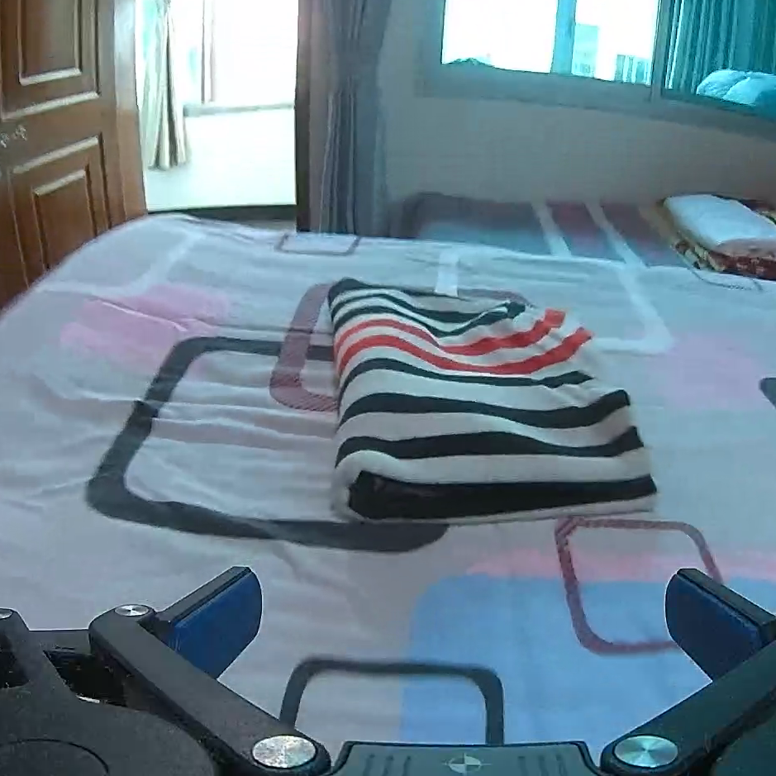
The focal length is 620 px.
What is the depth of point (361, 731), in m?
0.276
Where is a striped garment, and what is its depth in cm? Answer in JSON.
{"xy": [476, 411], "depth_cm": 42.2}
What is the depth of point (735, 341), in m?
0.667
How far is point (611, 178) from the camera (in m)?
2.122
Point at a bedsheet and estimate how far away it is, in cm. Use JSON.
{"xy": [132, 437], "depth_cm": 44.2}
